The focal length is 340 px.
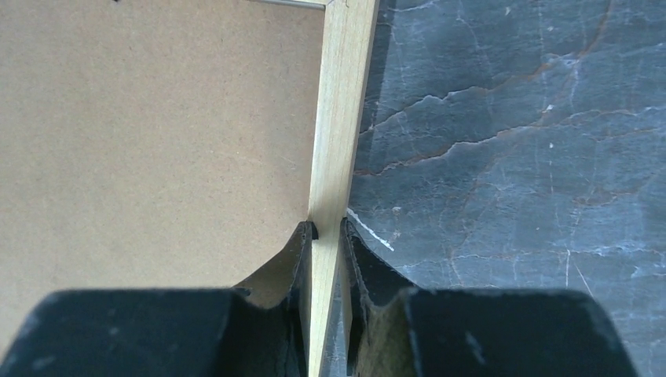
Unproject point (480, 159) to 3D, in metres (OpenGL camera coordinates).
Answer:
(0.059, 0.012, -0.134)

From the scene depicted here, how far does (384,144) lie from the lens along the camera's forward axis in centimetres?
13.9

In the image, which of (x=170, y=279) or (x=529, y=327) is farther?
(x=170, y=279)

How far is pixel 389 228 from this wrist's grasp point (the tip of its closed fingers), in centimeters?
3.0

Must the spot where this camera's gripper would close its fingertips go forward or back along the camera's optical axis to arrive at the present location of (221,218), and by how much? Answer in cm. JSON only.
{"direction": "forward", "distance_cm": 2.8}

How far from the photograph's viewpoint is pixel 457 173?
0.14 meters

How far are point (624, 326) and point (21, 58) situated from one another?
30.5cm

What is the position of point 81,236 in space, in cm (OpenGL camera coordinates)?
(-15.6, -2.9, -21.0)

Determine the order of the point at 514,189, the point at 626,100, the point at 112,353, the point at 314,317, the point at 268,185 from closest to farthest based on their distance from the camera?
the point at 112,353, the point at 626,100, the point at 514,189, the point at 268,185, the point at 314,317

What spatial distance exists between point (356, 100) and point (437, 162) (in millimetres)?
41

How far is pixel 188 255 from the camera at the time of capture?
0.647 feet

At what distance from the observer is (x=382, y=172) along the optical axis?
0.14 metres

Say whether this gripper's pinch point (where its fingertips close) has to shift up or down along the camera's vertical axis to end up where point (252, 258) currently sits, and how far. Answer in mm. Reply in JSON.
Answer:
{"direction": "down", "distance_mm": 21}

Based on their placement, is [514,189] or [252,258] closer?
[514,189]

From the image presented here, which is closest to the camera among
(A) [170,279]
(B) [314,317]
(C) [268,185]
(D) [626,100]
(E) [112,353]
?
(E) [112,353]

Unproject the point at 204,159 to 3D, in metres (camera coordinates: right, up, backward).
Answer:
(-0.060, 0.014, -0.162)

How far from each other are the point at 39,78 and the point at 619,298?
28.5 centimetres

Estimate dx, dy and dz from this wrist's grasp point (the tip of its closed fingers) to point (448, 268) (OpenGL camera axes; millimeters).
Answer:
(57, -21, -13)

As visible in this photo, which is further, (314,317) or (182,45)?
(314,317)

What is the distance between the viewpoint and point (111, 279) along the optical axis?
0.740ft

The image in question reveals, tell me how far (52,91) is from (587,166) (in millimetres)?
236

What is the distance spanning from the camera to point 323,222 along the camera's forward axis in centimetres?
15.8

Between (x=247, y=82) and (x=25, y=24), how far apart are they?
0.10 m

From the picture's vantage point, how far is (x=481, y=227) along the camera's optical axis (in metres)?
0.15

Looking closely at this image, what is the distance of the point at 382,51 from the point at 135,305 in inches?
4.51

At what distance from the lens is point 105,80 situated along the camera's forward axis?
15.2 cm

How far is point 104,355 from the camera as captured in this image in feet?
0.10
